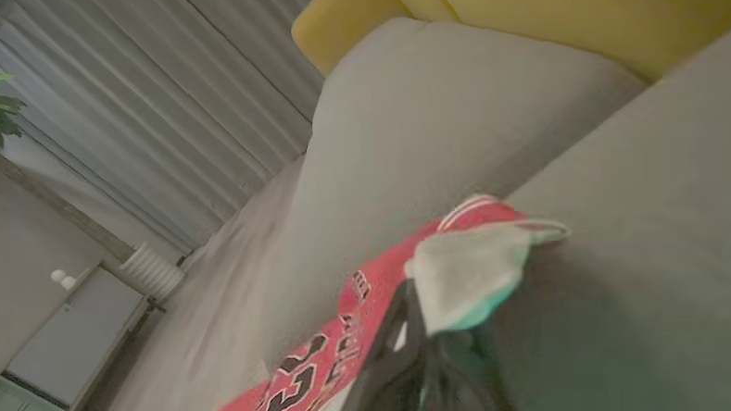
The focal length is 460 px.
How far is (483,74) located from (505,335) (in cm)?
49.8

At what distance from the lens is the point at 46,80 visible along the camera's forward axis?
3.557 metres

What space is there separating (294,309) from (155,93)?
351.2 cm

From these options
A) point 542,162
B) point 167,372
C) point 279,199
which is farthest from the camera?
point 279,199

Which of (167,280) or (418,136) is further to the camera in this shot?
(167,280)

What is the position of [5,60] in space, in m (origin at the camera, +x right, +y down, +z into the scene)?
(-2.446, -0.979, 3.496)

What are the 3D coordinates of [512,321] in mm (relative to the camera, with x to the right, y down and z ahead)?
(73, 58, 217)

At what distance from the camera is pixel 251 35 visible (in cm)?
351.0

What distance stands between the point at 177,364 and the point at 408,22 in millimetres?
1723

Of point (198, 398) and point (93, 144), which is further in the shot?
point (93, 144)

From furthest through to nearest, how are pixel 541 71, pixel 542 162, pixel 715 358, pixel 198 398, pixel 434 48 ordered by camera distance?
1. pixel 198 398
2. pixel 434 48
3. pixel 541 71
4. pixel 542 162
5. pixel 715 358

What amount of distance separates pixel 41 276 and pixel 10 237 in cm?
29.7

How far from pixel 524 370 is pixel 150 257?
3544 mm

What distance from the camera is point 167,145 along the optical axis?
3787mm

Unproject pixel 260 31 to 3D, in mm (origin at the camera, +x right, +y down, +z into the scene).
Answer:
(-722, -1218, 3500)

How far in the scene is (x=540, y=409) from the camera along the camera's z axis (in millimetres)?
168

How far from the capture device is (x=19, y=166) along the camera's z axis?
3.283m

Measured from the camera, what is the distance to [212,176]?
153.35 inches

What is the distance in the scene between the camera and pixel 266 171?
12.755 feet

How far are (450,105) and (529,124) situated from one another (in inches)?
6.59

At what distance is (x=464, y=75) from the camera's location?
69.0 cm

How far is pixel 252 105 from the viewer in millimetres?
3683
